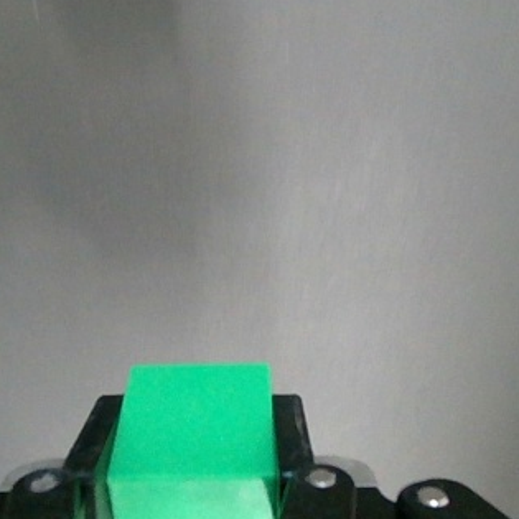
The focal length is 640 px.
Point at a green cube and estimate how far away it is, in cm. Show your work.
Location: (193, 475)
Opposite edges: (109, 473), (277, 473)
Apparent size = 277 - 109 = 168 px
Actual size: about 3.3 cm
Distance from the camera = focal length * actual size / apparent size = 640 * 3.3 / 168 = 12.6 cm
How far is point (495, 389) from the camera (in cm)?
32.9
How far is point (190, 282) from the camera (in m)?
0.286
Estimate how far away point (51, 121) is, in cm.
24.2
